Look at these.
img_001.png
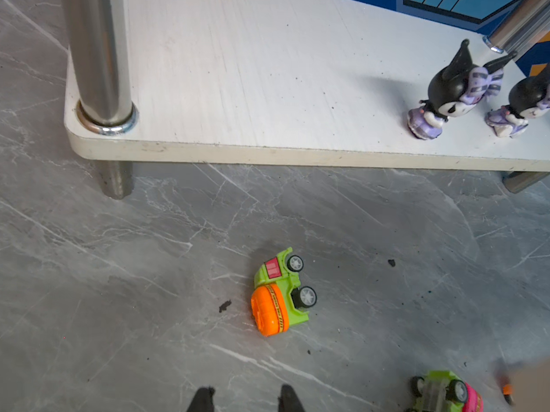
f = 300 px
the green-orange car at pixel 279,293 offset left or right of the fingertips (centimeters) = 2.4 right
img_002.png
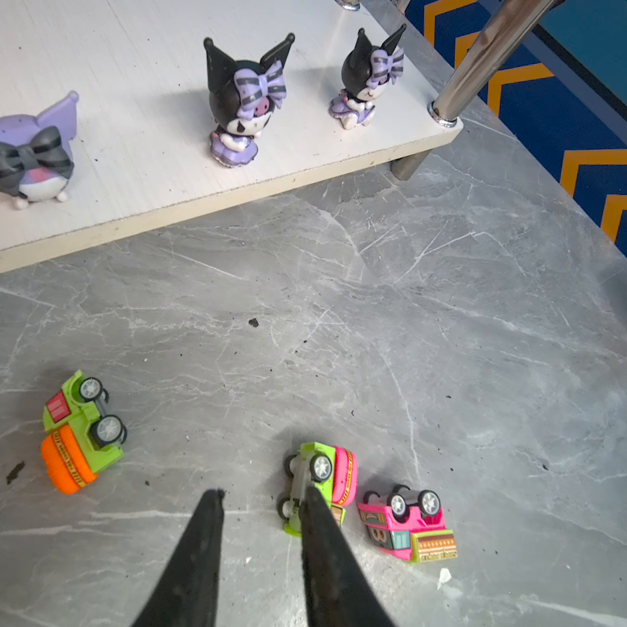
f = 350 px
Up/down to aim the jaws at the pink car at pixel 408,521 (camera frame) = down
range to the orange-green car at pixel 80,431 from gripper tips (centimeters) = 12.3
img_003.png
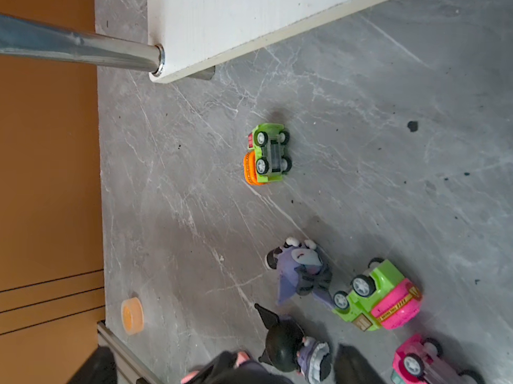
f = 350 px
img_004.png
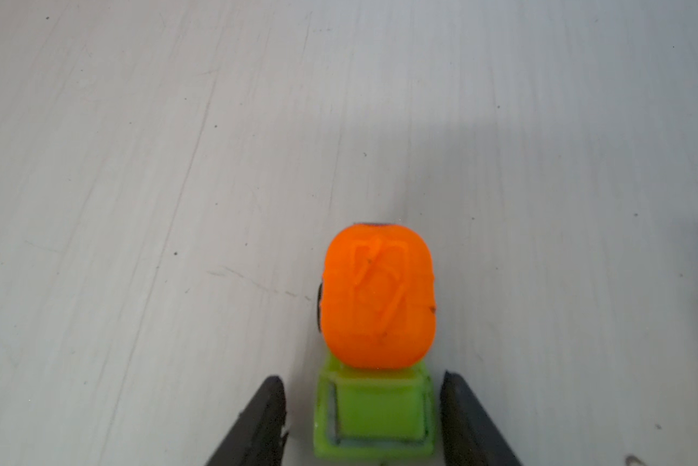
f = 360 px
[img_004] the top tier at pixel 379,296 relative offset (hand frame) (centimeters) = 0.5 right, 3.4 up, 0.3 back
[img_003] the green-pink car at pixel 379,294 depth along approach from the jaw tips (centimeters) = 10.0
